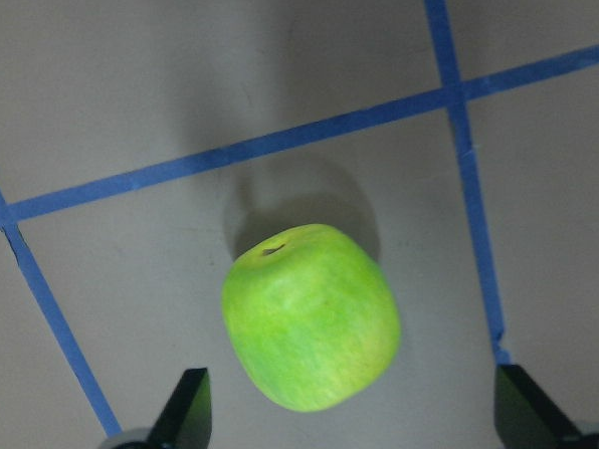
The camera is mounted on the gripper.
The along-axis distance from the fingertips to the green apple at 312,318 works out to 0.03 m.
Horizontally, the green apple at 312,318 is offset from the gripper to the left.
